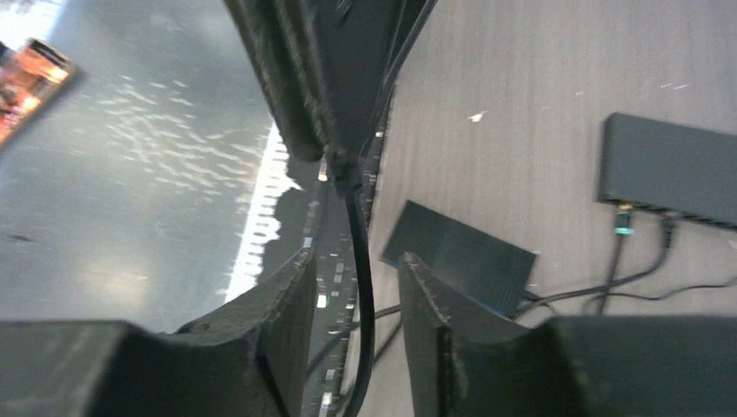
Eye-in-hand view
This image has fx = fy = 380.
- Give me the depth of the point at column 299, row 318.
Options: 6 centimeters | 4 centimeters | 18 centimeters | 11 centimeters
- 11 centimeters
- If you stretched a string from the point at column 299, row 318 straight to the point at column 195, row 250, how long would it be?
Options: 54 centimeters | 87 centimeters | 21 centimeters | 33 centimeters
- 33 centimeters
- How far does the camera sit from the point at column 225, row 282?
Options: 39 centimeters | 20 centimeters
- 39 centimeters
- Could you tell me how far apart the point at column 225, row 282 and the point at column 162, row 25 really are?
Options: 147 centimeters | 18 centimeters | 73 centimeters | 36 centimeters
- 36 centimeters
